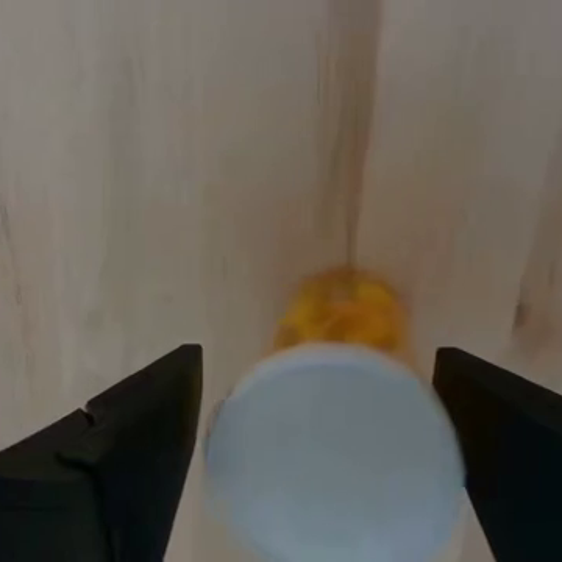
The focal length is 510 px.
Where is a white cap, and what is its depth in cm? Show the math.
Position in the image: (336, 467)
Opposite edges: (206, 452), (458, 452)
Span in pixels = 458 - 206 = 252 px
Real span ~ 4.0 cm
Depth = focal length * real span / span in pixels = 510 * 4.0 / 252 = 8.1 cm
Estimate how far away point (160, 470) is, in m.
0.079
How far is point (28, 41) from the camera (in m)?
0.120
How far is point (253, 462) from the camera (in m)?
0.083
